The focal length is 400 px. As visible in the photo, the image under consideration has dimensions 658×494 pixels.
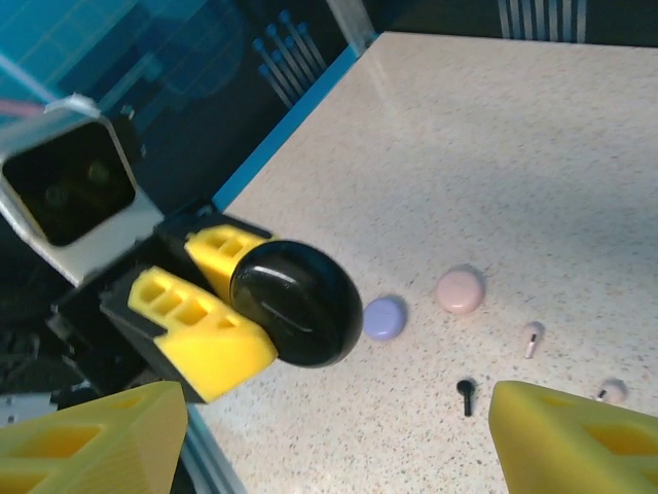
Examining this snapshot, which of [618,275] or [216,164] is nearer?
[618,275]

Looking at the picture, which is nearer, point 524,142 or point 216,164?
point 524,142

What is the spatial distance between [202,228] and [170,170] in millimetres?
599

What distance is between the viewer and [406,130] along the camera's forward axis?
0.613 metres

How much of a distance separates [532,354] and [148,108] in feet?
2.139

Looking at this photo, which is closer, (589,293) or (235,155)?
(589,293)

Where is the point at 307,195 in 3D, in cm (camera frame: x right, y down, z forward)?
(-3.6, -8.9, 64.1)

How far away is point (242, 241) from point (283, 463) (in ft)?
1.145

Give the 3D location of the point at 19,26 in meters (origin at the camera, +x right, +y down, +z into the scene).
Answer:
(-0.406, -0.293, 0.521)

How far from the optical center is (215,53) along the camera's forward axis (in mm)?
684

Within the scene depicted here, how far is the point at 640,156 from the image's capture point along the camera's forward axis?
423mm

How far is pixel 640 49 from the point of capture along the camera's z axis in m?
0.491

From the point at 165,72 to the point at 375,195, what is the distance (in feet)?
1.317

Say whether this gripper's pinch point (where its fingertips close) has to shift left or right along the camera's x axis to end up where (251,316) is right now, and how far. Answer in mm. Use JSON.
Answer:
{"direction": "left", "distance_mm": 29}

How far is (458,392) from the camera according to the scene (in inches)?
15.28

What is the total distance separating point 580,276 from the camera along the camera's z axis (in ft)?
1.280

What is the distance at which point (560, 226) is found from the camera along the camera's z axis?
42.5 cm

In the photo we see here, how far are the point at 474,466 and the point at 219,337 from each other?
31.5 centimetres

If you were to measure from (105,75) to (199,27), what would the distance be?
0.170 m

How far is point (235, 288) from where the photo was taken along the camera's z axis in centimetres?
13.8

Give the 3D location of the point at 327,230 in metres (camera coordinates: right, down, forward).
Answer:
(-0.004, -0.030, 0.582)

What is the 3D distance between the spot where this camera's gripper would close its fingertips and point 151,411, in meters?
0.039

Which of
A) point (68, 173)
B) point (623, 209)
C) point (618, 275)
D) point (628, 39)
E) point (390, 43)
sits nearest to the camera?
point (68, 173)

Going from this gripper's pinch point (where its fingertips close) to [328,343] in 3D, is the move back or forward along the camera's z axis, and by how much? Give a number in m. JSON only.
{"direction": "forward", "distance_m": 0.036}

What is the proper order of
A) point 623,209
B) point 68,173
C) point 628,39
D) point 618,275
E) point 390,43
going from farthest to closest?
point 390,43 > point 628,39 > point 623,209 > point 618,275 > point 68,173

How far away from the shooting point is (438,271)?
18.35 inches

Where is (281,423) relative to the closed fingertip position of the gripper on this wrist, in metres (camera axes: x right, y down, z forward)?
(-0.058, 0.162, 0.365)
